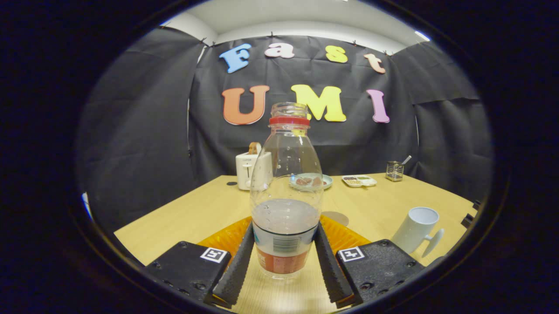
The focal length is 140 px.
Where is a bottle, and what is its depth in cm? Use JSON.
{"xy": [286, 183], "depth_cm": 9.7}
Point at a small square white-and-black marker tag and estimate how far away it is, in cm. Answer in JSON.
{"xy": [350, 254], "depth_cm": 6.2}
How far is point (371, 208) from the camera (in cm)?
37.2
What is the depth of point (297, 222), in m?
0.097
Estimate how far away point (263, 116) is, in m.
0.824
